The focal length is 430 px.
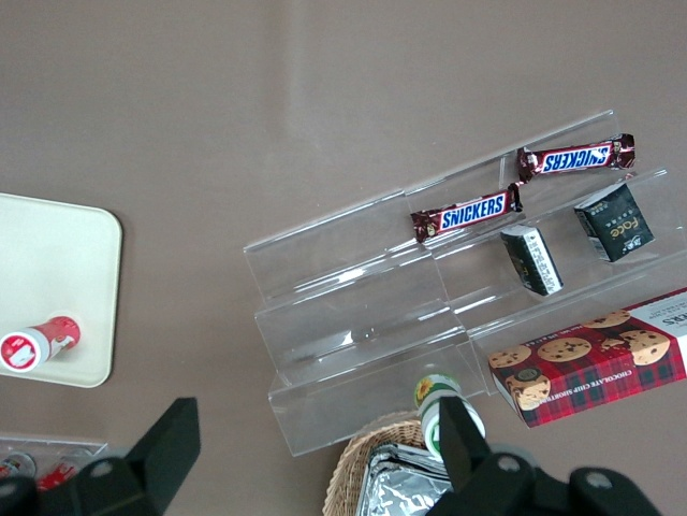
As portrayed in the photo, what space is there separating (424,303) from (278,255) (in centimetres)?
20.9

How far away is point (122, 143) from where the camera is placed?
56.9 centimetres

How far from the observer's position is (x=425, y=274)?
1.641 ft

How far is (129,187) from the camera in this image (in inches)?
22.71

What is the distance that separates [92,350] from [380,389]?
411 mm

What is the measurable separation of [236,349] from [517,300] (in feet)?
1.303

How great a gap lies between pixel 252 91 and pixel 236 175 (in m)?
0.111

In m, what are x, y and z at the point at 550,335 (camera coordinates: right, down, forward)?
(0.226, 0.092, 0.484)

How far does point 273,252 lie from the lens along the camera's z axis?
583 millimetres

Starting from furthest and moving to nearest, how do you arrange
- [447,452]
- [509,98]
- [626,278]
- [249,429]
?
1. [249,429]
2. [509,98]
3. [626,278]
4. [447,452]

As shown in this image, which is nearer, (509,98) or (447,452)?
(447,452)

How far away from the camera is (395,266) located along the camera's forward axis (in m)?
0.530

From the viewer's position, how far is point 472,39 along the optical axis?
0.551 m

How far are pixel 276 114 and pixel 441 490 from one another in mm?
520

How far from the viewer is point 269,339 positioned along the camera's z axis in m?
0.561

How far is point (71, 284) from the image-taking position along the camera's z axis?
0.595 meters

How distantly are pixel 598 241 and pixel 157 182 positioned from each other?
1.812 feet

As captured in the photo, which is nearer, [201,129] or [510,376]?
[510,376]

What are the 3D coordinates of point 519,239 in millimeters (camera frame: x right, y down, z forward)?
(187, -17, 473)

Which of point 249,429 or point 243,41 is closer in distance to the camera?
point 243,41

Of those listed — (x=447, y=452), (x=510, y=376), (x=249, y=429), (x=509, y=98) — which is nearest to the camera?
(x=447, y=452)

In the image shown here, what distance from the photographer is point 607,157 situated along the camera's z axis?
1.680ft

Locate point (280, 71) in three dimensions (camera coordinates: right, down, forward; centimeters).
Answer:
(-9.0, -23.9, 55.7)
